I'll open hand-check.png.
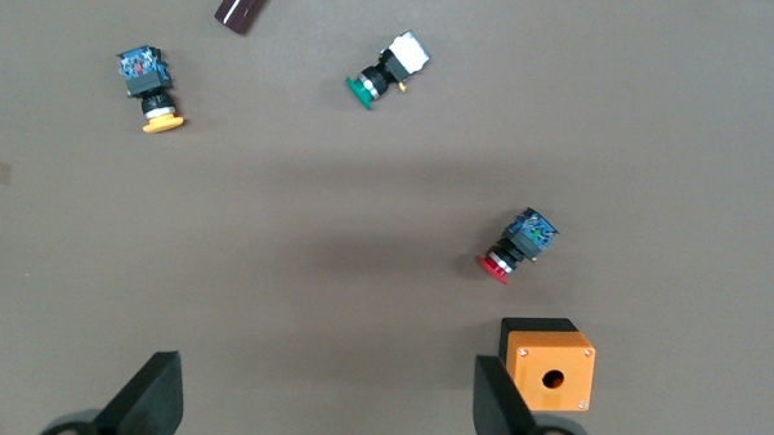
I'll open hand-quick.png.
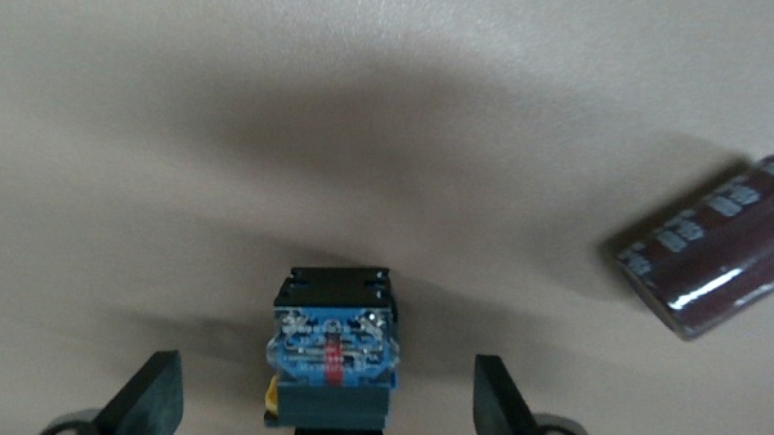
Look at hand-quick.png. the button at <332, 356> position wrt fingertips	Right: 2 mm / up: 15 mm / back: 24 mm.
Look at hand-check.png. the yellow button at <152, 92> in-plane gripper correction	Left: 191 mm / up: 112 mm.
